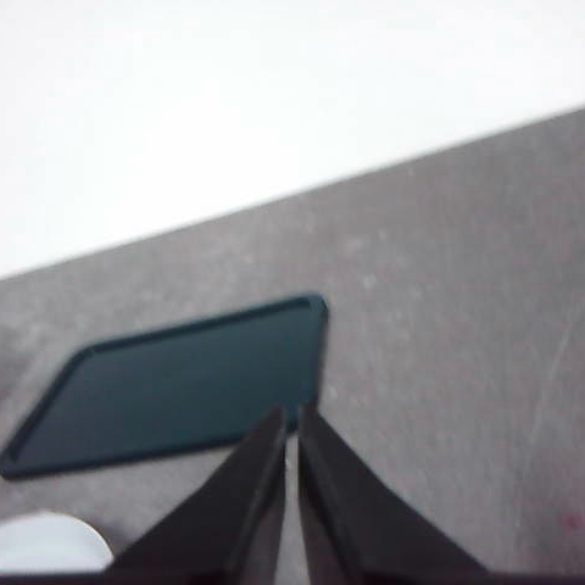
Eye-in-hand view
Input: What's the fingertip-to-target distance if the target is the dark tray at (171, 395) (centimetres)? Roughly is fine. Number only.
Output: 33
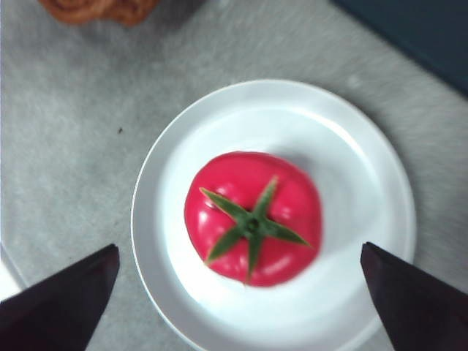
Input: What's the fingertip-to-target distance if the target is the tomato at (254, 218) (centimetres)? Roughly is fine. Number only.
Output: 4
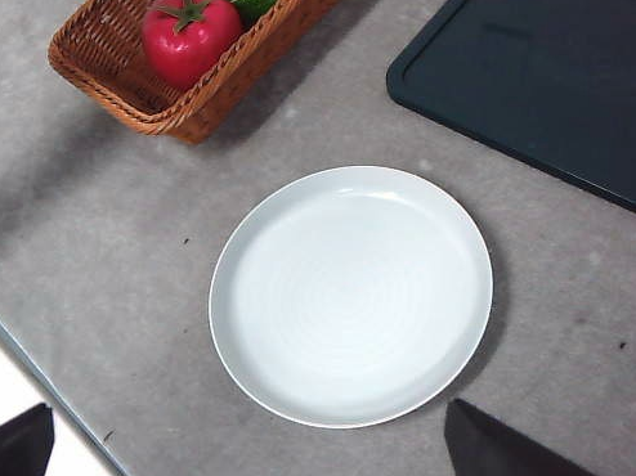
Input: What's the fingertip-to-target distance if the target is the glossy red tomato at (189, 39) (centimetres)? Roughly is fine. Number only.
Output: 40
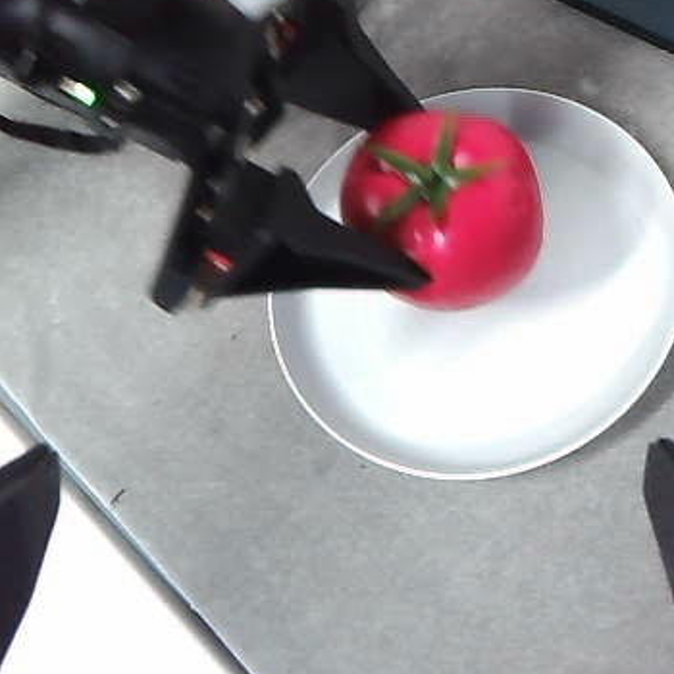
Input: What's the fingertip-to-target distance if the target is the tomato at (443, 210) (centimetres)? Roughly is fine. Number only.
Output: 19
